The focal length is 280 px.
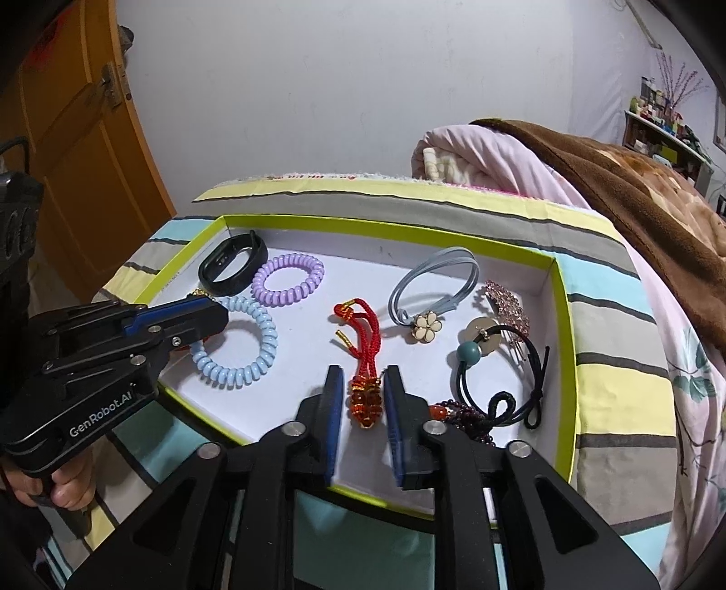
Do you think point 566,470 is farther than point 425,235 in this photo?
No

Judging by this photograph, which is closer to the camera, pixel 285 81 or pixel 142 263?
pixel 142 263

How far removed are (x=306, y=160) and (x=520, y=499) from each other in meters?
1.262

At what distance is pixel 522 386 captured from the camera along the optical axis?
0.410 ft

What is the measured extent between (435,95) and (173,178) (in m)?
1.232

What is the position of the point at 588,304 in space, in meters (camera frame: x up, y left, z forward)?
(0.000, -0.161, 0.149)

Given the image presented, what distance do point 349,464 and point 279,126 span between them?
1201 mm

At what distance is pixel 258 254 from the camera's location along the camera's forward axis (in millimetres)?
206

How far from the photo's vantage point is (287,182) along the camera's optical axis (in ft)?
1.098

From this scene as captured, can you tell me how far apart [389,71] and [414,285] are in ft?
3.710

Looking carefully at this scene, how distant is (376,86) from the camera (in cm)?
87.6

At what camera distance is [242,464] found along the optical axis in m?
0.064

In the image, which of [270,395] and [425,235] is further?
[425,235]

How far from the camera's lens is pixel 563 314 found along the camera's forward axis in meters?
0.119

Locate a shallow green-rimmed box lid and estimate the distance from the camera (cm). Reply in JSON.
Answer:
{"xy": [565, 290], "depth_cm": 12.3}

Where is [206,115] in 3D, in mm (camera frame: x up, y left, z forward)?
(783, 635, 825)

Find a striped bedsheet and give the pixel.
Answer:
[603, 317]

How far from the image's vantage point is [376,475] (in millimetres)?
108

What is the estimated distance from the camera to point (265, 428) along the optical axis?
12.8 cm
